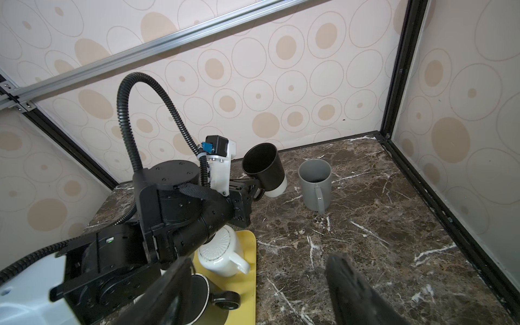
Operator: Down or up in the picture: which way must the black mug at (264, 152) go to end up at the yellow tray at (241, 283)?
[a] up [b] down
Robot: [b] down
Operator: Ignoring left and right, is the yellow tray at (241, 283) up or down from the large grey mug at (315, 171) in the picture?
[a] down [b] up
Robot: [a] down
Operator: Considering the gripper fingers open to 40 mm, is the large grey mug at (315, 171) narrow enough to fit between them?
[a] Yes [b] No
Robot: [b] No
